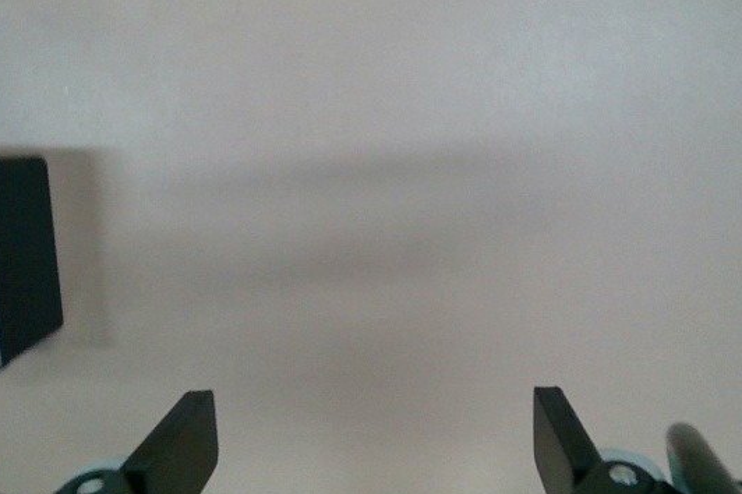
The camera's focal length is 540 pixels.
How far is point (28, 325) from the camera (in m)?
0.60
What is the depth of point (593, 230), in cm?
57.2
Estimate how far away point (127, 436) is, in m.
0.70
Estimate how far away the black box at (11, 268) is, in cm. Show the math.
Physical size ≈ 21.5 cm
Opposite edges: (11, 158), (11, 357)
Apparent size = 357 - 158 = 199 px
Distance from the camera = focal length · physical size / apparent size = 540 · 21.5 / 199 = 58.3 cm
